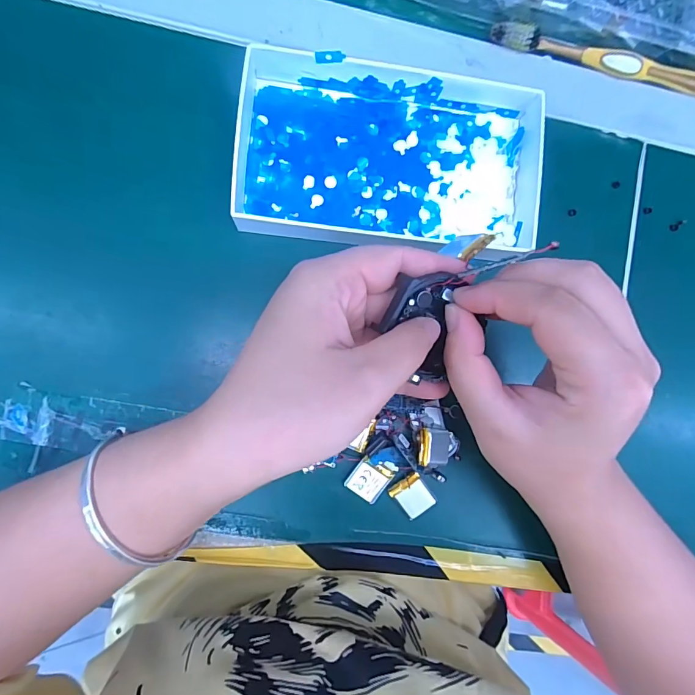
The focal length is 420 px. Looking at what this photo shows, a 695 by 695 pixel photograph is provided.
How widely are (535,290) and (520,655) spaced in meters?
0.446

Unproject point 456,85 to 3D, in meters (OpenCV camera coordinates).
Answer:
(0.066, -0.158, 0.252)

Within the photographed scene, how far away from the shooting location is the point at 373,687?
0.699 feet

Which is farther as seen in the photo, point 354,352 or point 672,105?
point 672,105

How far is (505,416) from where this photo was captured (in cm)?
17.8

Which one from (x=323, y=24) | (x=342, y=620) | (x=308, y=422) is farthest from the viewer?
(x=342, y=620)

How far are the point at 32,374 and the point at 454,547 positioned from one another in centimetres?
26.8

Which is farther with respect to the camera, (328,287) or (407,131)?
(407,131)

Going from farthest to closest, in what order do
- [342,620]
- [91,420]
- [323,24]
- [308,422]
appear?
[342,620] > [323,24] > [91,420] > [308,422]

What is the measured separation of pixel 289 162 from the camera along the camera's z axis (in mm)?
253

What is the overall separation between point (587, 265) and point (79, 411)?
0.267 m

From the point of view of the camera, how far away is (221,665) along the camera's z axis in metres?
0.216

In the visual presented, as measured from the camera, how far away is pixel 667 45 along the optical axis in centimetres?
28.5

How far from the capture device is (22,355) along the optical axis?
0.768 ft

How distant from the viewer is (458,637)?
1.021 ft

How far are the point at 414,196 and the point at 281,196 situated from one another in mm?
81

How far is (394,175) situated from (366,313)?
0.115 m

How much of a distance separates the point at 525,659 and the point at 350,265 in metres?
0.470

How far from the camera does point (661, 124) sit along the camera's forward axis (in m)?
0.284

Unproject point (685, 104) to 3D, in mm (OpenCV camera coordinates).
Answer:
(233, -168, 289)

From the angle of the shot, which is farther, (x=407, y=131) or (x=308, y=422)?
(x=407, y=131)

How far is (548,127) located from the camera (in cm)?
27.4

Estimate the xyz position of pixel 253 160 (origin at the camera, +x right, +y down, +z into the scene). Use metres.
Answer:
(-0.056, -0.112, 0.251)
